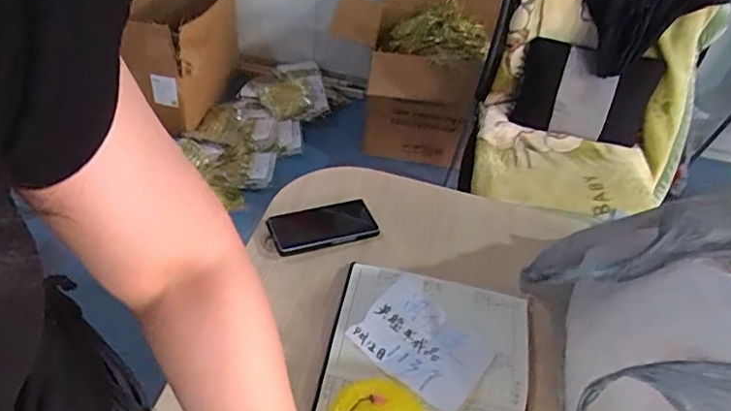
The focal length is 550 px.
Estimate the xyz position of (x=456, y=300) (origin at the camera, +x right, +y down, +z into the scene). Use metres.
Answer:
(0.125, 0.133, 0.778)

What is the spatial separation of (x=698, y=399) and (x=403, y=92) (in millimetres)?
1425

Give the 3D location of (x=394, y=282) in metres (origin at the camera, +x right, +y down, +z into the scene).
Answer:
(0.038, 0.106, 0.759)

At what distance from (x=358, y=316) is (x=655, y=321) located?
344 millimetres

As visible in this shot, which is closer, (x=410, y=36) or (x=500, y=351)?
(x=500, y=351)

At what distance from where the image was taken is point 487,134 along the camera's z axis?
1514 millimetres

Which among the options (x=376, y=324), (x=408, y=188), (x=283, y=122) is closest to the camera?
(x=376, y=324)

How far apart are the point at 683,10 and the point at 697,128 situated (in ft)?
2.958

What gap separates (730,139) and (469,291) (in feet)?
6.557

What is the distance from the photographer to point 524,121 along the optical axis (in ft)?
5.114

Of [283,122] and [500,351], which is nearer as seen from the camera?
[500,351]

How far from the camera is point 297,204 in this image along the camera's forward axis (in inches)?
34.57

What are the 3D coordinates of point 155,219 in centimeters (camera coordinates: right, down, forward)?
(-13.2, 0.9, 33.7)

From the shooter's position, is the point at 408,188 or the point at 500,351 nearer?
the point at 500,351

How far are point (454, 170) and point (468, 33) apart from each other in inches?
18.65

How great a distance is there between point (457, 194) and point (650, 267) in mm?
414

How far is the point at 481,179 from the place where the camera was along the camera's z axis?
136.9 centimetres

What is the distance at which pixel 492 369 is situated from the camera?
2.329ft

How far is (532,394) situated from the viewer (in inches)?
28.19

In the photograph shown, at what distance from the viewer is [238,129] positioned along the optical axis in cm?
189.4

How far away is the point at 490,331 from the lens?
0.745m

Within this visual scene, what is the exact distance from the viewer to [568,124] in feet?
4.906

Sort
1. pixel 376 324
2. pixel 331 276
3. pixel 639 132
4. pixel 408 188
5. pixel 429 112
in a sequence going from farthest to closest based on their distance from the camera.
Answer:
pixel 429 112 → pixel 639 132 → pixel 408 188 → pixel 331 276 → pixel 376 324
